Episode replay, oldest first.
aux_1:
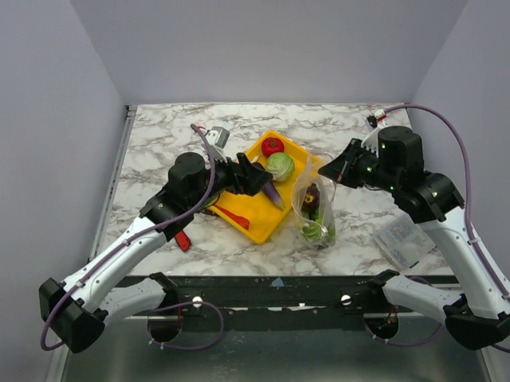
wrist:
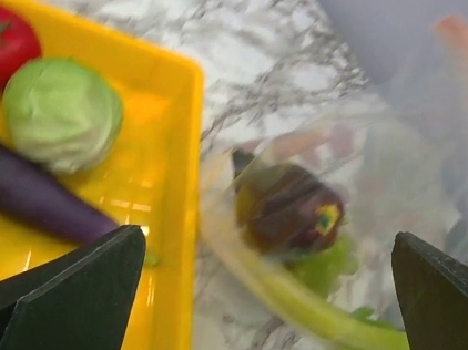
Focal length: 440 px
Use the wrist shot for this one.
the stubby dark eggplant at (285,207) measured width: 8.7cm
